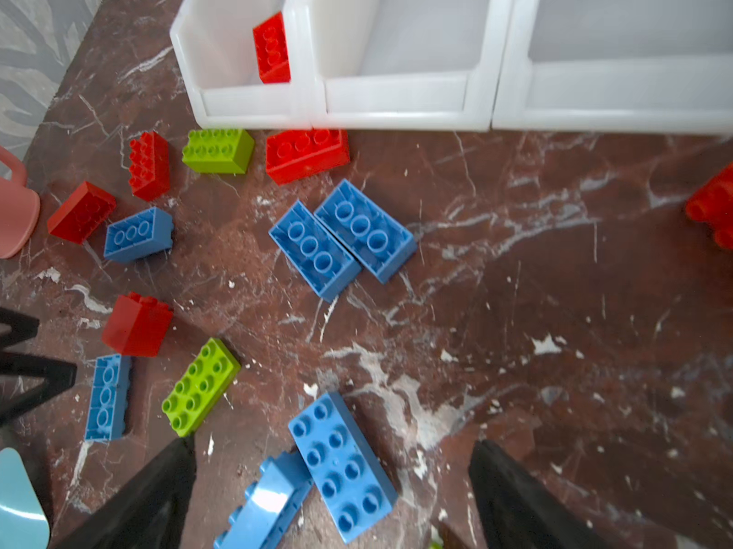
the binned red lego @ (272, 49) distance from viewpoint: 26.9 cm
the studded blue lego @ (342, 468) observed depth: 16.3 cm
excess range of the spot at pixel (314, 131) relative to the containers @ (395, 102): 3.4 cm
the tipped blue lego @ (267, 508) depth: 16.0 cm
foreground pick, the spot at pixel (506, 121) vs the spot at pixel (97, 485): The spot at pixel (506, 121)
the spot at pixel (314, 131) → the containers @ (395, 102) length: 6.8 cm
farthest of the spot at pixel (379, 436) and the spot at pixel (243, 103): The spot at pixel (243, 103)
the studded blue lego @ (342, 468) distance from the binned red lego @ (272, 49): 31.1 cm
